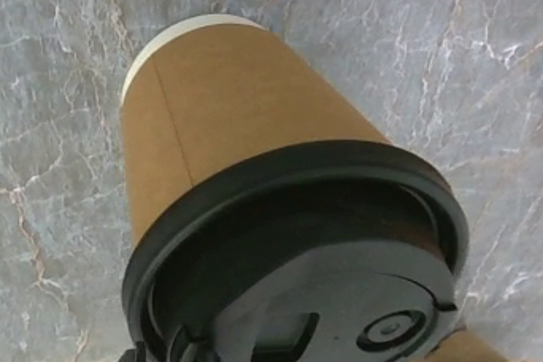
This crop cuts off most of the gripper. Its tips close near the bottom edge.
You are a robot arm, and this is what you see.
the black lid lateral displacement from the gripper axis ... right by 1.1 inches
